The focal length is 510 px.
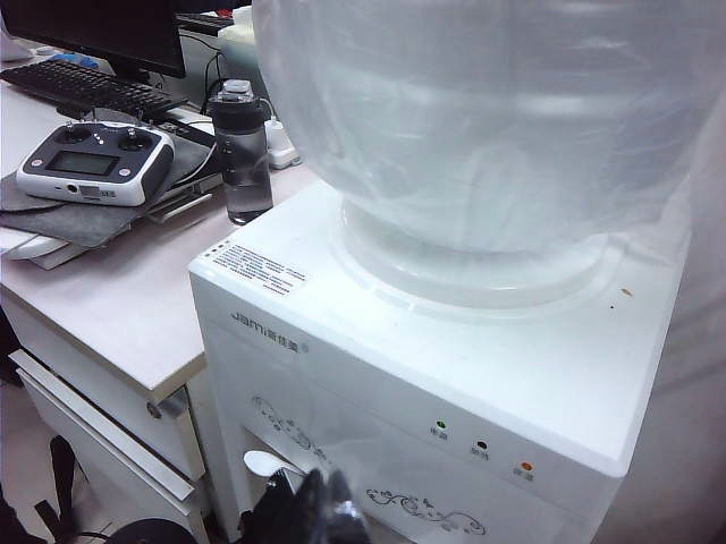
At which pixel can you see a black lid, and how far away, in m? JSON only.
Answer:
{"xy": [237, 115], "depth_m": 0.696}

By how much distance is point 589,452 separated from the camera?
0.25m

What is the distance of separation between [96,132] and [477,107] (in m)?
0.69

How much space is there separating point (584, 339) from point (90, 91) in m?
1.04

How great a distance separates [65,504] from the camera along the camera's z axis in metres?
1.14

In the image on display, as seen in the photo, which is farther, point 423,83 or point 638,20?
point 423,83

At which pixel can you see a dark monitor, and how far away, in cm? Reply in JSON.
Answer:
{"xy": [98, 27], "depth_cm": 95.0}

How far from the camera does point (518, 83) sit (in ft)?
0.70

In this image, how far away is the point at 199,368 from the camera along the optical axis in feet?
1.89

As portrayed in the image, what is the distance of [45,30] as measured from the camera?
1053 mm

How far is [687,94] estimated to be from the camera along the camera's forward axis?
9.03 inches

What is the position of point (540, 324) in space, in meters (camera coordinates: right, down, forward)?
(0.104, 0.033, 0.316)

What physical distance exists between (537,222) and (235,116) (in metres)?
0.54

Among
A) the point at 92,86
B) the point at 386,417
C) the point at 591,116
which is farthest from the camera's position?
the point at 92,86

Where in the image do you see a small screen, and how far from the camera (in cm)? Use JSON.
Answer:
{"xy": [94, 162], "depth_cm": 69.6}

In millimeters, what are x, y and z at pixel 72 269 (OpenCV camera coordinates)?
(-397, -1, 692)

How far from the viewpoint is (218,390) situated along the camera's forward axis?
0.43 meters

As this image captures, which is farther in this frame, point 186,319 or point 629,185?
point 186,319

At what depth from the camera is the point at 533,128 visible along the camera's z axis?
0.23 meters

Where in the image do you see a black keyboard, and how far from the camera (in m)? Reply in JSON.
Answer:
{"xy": [81, 83], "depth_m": 1.042}

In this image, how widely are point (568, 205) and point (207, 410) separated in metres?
0.49
